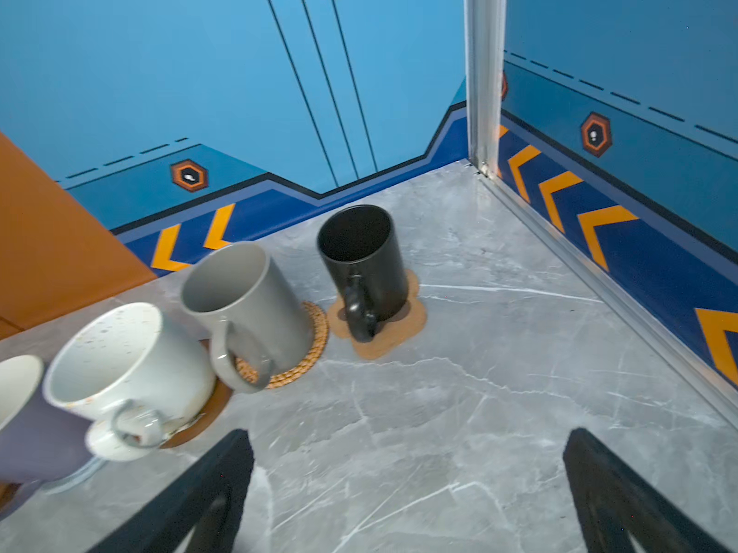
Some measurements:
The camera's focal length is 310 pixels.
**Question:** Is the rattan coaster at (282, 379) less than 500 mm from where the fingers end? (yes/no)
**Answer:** Yes

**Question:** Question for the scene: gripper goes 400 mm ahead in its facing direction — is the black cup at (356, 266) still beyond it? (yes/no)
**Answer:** No

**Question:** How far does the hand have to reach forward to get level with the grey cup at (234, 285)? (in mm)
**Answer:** 215

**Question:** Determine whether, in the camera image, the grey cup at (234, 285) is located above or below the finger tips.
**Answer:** Above

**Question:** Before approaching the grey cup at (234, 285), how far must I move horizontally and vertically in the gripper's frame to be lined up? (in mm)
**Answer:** left: 178 and down: 69

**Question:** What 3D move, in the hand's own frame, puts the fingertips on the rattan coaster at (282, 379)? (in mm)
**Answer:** left: 136, down: 163 and forward: 188

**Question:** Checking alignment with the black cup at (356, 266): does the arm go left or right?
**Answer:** left

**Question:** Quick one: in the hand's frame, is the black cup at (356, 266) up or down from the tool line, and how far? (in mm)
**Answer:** down: 42

